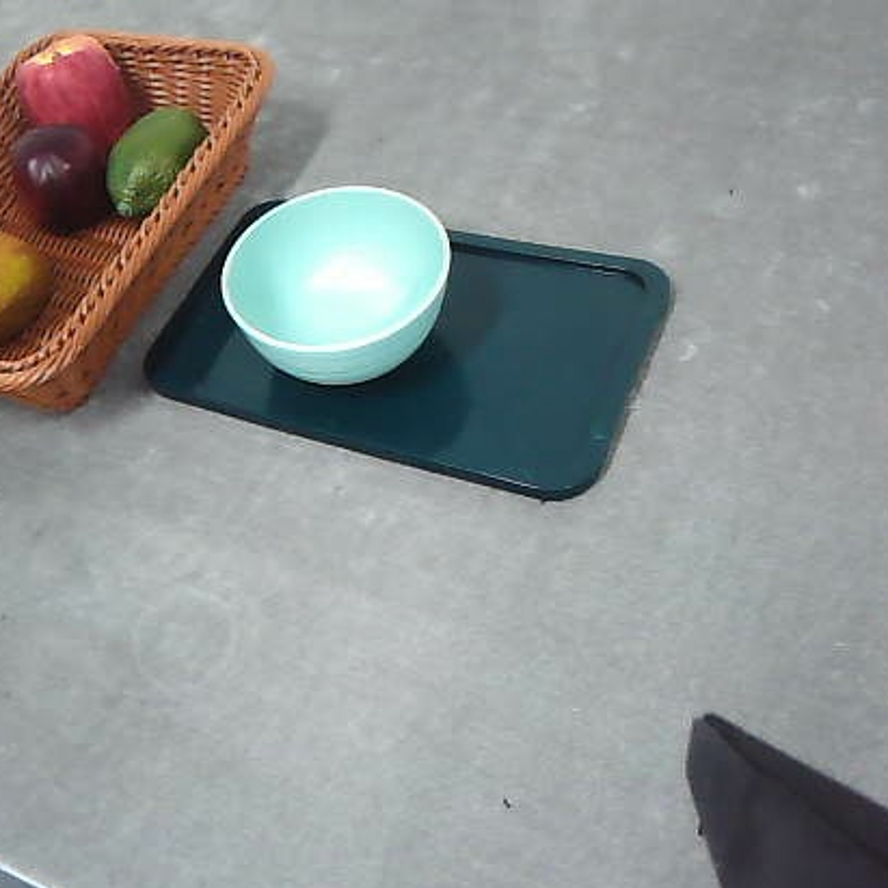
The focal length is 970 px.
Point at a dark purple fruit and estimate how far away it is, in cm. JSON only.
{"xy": [59, 167], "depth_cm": 59.4}
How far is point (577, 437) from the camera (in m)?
0.486
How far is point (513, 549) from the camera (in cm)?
46.2
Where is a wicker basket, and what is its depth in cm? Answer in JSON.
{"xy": [126, 260], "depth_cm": 53.9}
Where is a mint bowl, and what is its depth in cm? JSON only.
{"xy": [340, 281], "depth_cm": 54.9}
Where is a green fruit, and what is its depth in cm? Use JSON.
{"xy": [156, 154], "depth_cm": 58.7}
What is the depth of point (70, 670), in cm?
46.6
